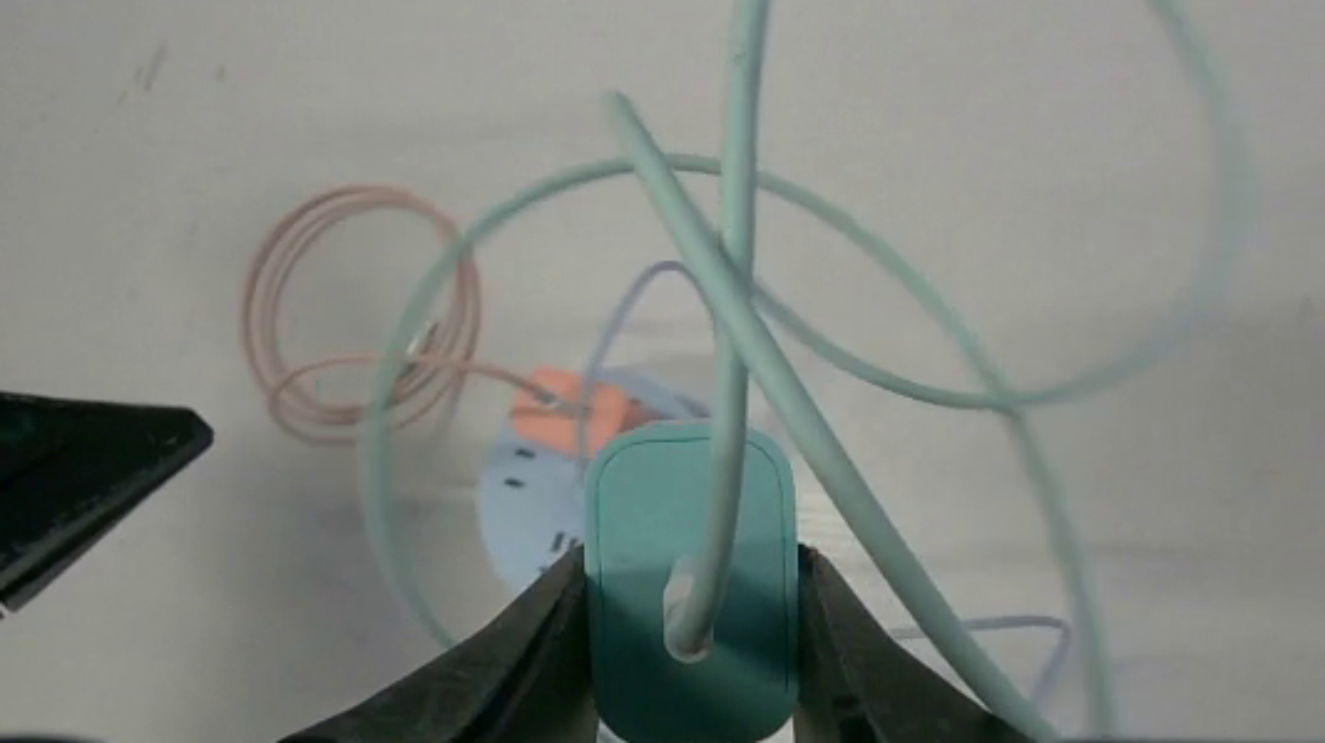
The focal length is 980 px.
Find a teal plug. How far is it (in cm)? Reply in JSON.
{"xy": [727, 694], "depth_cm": 12.8}
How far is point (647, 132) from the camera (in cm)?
43.6
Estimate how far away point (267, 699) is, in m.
0.440
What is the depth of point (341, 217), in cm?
47.7
